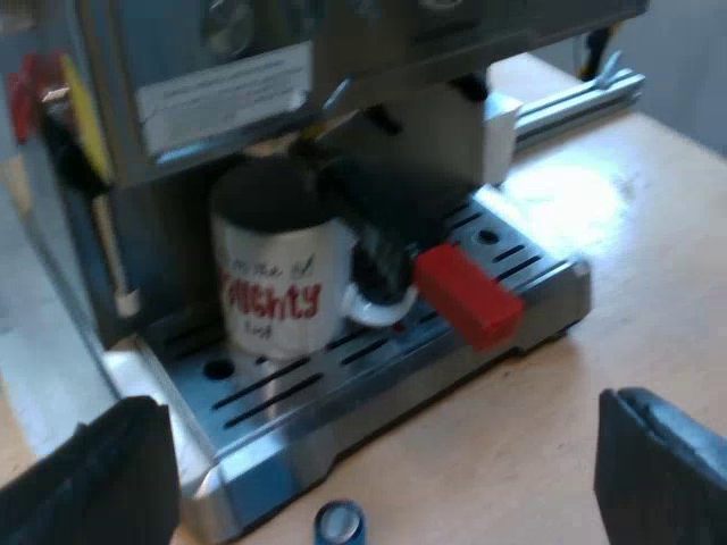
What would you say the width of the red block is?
23 millimetres.
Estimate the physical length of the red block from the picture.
48 millimetres.
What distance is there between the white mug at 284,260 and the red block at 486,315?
143 millimetres.
